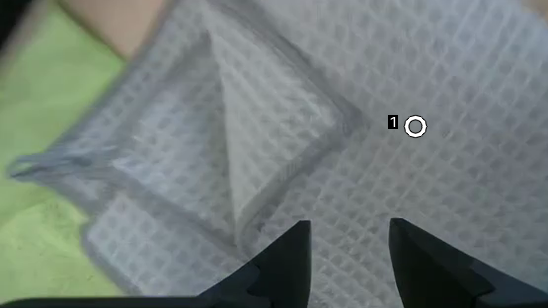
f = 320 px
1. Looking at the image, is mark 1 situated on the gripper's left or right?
right
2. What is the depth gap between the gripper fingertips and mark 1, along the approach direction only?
3.9 cm
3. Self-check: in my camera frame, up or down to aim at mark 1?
up
